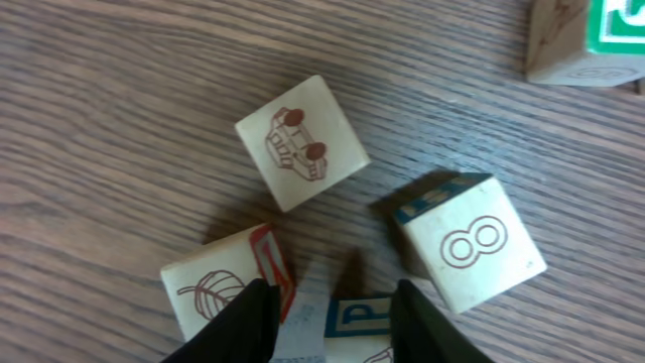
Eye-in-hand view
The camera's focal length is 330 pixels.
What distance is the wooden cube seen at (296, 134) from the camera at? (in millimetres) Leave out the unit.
96
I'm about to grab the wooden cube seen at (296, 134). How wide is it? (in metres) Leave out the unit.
0.029
